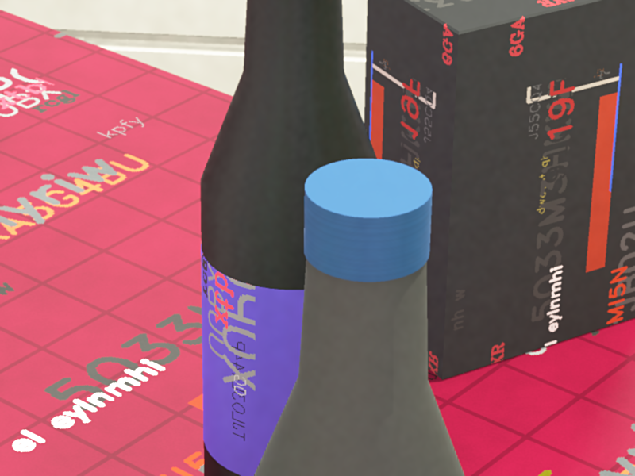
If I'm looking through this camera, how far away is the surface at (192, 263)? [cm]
96.9 cm
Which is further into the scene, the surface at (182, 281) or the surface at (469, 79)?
The surface at (182, 281)
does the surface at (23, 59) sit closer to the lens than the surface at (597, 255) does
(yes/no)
No
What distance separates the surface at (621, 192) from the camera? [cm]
89.8 cm
